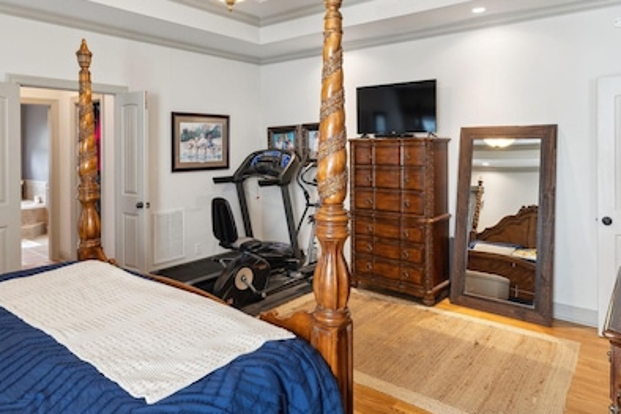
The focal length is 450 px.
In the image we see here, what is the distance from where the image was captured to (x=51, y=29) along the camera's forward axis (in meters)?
3.73

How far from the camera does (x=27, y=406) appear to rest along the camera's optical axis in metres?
1.32

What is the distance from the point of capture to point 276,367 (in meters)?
1.53

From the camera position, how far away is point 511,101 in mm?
3984

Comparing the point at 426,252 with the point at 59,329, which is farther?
the point at 426,252

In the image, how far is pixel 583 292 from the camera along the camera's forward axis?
384 cm

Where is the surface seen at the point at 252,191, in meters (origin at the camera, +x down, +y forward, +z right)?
(-0.22, 5.73, -0.74)

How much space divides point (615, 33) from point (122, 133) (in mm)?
4463

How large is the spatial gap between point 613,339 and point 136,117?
160 inches

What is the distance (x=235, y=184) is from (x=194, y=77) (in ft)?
4.46

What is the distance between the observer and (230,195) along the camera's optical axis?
5577 millimetres

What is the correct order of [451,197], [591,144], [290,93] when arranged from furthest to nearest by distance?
[290,93] → [451,197] → [591,144]

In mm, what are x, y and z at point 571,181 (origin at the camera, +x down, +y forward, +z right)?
(-228, 3793, 2197)

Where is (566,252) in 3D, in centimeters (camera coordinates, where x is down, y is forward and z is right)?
(37, 390, 218)

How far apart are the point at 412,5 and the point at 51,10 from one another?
3.06 metres

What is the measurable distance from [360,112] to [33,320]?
11.9 feet

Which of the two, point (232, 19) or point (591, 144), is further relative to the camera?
point (232, 19)

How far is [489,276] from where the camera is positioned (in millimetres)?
4143

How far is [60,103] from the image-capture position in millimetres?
5422

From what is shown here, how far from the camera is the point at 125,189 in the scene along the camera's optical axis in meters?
4.54

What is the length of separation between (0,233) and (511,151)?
4.31 m

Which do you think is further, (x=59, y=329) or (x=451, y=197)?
(x=451, y=197)

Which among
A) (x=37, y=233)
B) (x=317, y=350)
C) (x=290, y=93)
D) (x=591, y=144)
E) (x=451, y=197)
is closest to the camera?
(x=317, y=350)
